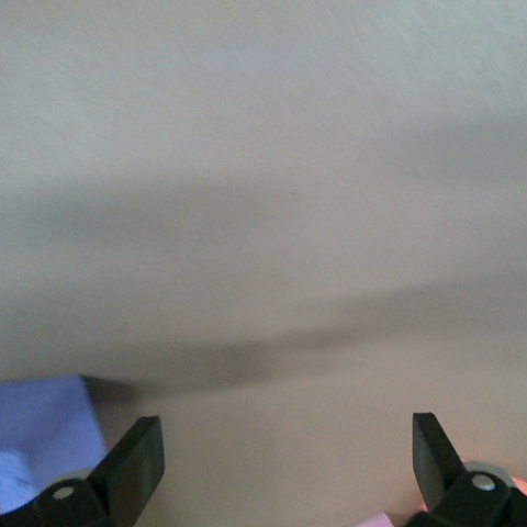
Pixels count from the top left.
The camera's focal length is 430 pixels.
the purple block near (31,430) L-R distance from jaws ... 12.8 cm to the left
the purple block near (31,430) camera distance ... 20.4 cm
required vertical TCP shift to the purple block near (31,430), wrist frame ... 2.5 cm down
